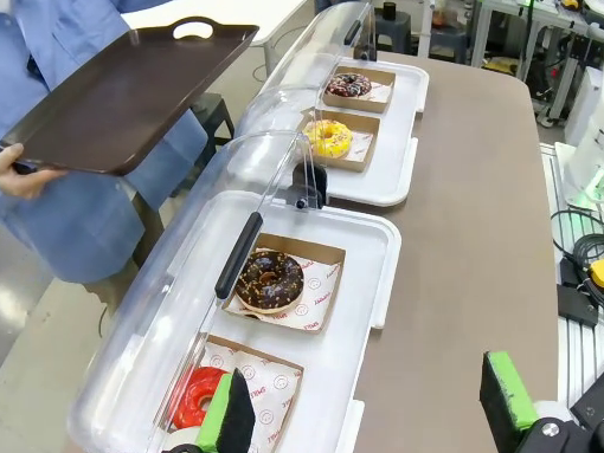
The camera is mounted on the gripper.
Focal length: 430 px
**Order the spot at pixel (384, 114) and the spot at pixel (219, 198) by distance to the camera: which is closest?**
Between the spot at pixel (219, 198) and the spot at pixel (384, 114), the nearer to the camera turns out to be the spot at pixel (219, 198).

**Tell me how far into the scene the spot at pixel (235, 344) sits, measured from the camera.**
From the viewpoint of this photo, the spot at pixel (235, 344) is 19.6in away.

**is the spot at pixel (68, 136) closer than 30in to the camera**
yes

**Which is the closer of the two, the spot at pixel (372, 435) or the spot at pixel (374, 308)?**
In this photo, of the spot at pixel (372, 435) and the spot at pixel (374, 308), the one closer to the camera is the spot at pixel (372, 435).

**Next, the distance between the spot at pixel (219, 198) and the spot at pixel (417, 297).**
The vector from the spot at pixel (219, 198) to the spot at pixel (417, 297) has a length of 11.6in.

